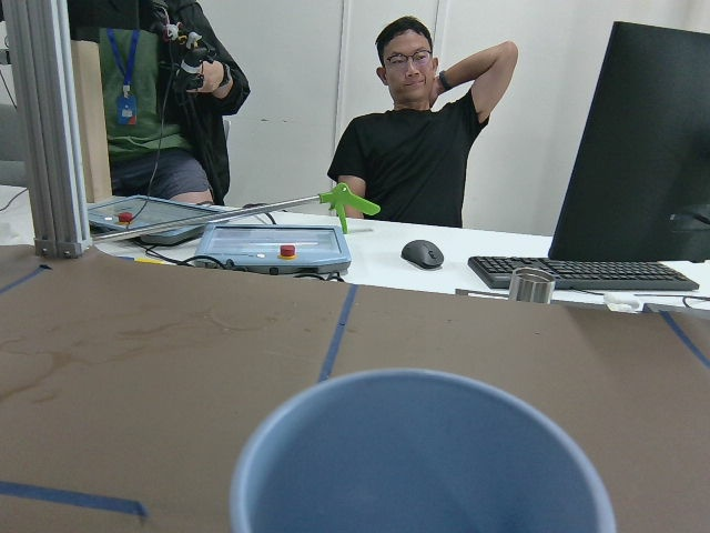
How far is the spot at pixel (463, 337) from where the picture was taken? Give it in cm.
Approximately 56.9 centimeters
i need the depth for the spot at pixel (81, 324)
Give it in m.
Approximately 0.531 meters
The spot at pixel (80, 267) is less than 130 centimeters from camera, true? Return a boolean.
True
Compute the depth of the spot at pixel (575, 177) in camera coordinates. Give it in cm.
Approximately 67.3 centimeters
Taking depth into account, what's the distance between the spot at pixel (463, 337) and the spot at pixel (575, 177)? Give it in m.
Approximately 0.278 meters
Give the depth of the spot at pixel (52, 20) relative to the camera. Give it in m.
Approximately 0.585 meters
